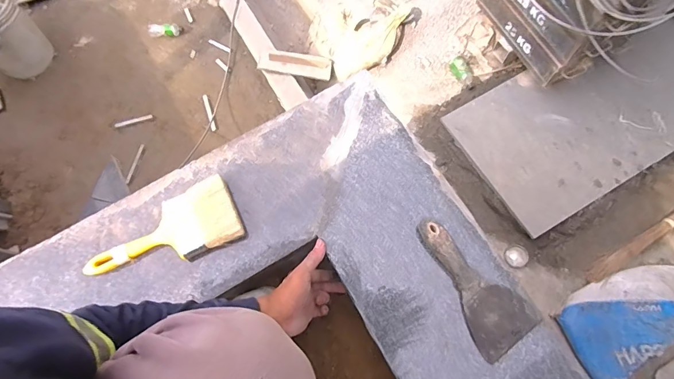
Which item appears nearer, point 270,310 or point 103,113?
point 270,310

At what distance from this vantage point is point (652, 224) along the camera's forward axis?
156.8cm

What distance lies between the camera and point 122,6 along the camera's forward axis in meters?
2.130

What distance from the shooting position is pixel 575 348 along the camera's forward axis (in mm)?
1436

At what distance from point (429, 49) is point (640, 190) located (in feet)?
3.619

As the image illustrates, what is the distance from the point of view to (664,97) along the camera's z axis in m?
1.643

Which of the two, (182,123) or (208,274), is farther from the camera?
(182,123)

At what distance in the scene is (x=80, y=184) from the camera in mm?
1743

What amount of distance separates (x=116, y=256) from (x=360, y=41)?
5.237 ft

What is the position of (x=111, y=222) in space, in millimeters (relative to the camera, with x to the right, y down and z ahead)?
(-349, 51, 609)

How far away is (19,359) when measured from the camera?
0.171 m

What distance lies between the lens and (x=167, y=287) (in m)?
0.574

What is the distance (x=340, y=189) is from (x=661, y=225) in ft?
5.267

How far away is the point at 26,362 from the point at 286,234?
1.374 feet

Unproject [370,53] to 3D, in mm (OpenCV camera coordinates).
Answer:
(159, -647, 1869)

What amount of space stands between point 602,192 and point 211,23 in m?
2.041

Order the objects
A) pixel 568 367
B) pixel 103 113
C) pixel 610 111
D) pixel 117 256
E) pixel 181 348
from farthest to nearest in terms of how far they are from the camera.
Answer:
1. pixel 103 113
2. pixel 610 111
3. pixel 117 256
4. pixel 568 367
5. pixel 181 348

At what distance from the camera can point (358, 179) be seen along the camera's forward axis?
612mm

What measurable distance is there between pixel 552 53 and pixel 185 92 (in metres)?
1.628

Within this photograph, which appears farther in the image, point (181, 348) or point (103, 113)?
point (103, 113)

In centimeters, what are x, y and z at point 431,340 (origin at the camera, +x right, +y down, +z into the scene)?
(12.8, 20.5, 53.3)

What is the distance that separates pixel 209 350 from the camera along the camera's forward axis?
22.3 cm

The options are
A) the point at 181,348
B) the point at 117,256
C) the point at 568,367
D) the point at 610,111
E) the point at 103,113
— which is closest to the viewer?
the point at 181,348
